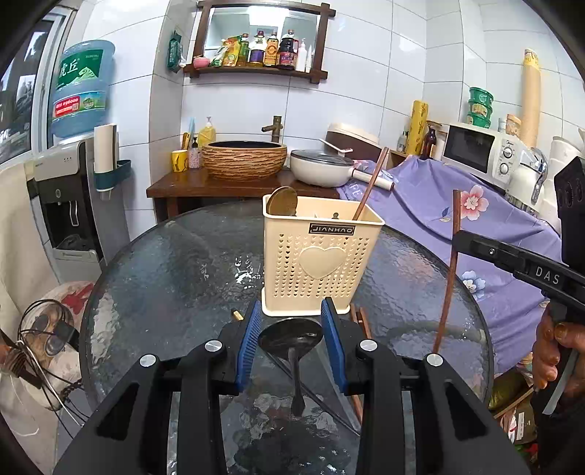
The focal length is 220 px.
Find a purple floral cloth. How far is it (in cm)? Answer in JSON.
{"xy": [439, 205], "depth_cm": 81.1}
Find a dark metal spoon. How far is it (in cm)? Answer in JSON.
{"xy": [291, 342], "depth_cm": 11.6}
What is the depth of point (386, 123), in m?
1.174
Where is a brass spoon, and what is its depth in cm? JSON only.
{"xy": [282, 206], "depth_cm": 27.8}
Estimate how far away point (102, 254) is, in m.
0.651
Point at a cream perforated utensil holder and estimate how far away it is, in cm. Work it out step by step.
Pixel: (322, 263)
Edges: (264, 255), (369, 256)
Size in pixels = sqrt((369 - 264)^2 + (256 - 255)^2) = 105 px
True size ≈ 13.0 cm
Depth = focal length * true size / size in pixels = 220 * 13.0 / 105 = 27.2 cm
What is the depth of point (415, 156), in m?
1.038
